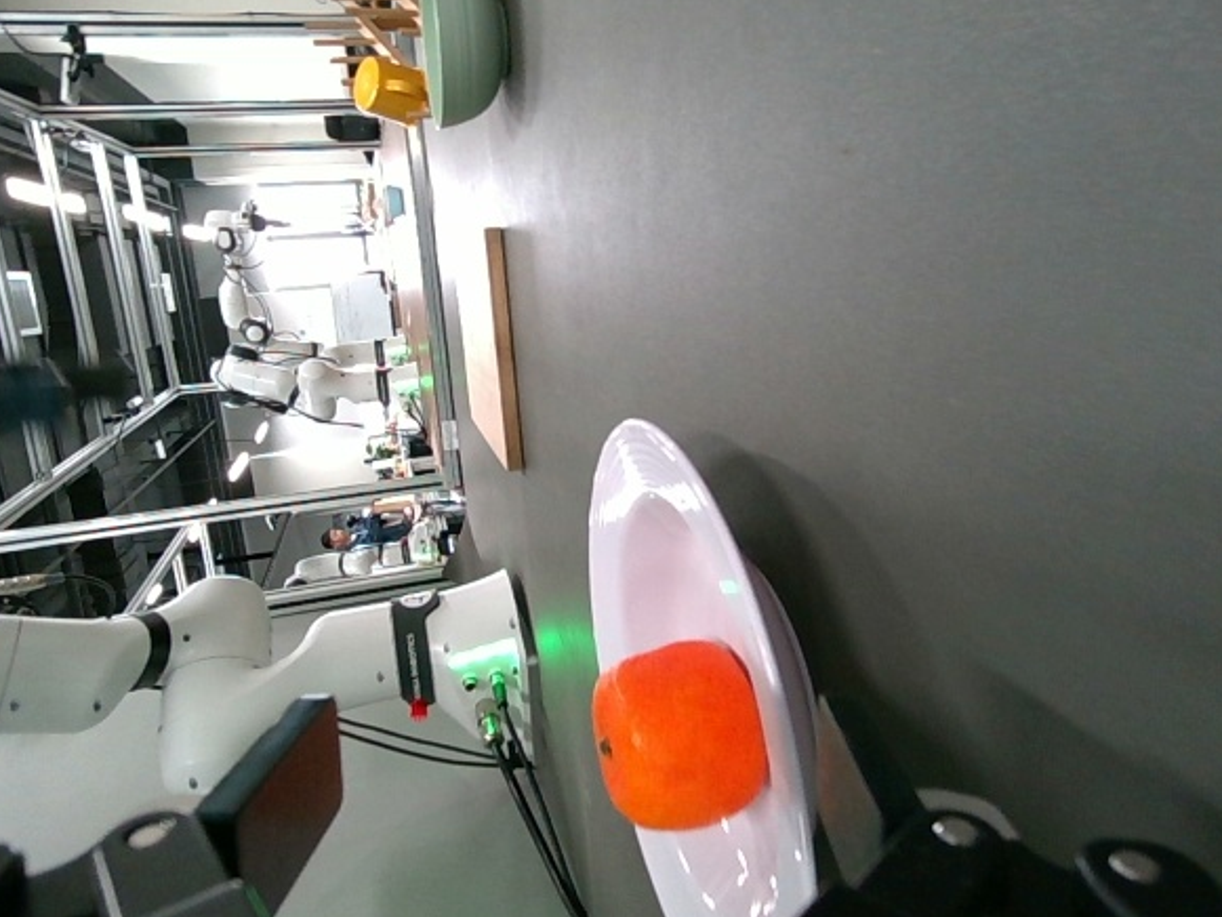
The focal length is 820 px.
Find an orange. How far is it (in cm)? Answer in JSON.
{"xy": [678, 735], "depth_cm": 26.8}
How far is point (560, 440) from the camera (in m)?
0.621
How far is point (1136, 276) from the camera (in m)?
0.133
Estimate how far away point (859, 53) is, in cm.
19.9
